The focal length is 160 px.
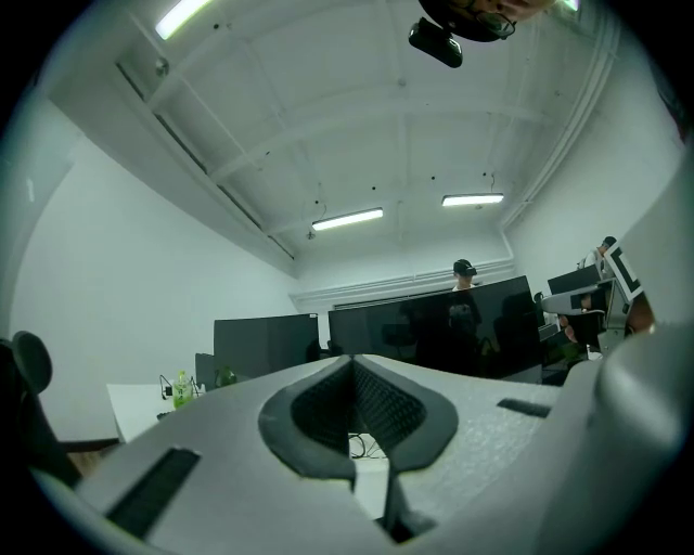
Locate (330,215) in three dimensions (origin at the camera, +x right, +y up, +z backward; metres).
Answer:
(-0.327, 1.181, -3.033)

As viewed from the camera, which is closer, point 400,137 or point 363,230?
point 400,137

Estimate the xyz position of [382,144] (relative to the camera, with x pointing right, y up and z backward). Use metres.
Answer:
(0.504, 1.901, -1.959)

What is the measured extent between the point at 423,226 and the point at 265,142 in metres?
3.484

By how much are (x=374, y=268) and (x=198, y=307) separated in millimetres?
3264

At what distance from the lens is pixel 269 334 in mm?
545

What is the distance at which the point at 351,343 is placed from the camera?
438 mm

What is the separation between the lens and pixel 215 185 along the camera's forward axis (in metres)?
1.987

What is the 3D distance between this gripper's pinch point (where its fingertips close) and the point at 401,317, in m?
0.344

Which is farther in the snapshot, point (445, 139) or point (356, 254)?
point (356, 254)

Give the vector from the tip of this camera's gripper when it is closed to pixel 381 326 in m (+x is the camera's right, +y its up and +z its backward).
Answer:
(0.084, -0.084, -0.318)

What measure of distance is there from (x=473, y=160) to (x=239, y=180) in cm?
399.0

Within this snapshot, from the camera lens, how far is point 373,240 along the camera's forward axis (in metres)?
3.890

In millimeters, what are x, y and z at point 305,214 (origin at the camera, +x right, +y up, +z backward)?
(-829, 1236, -3072)

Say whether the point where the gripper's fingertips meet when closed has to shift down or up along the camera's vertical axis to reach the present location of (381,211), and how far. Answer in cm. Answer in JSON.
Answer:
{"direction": "up", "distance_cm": 106.1}

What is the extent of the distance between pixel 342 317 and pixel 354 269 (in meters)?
3.379

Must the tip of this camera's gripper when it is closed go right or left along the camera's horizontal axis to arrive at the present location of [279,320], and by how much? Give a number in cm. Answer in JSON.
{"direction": "left", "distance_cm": 24.8}

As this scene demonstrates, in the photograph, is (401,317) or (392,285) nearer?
(401,317)

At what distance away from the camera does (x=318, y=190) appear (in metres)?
2.658

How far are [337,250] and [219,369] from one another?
3.634 meters

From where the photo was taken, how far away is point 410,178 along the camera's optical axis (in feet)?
8.226

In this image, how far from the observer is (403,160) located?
83.53 inches

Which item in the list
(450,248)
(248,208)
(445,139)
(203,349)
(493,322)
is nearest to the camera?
(493,322)

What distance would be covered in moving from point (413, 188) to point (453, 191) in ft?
2.533

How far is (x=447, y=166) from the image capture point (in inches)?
87.27

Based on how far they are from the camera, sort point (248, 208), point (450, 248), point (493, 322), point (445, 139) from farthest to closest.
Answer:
1. point (450, 248)
2. point (248, 208)
3. point (445, 139)
4. point (493, 322)

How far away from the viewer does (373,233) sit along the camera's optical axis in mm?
3774
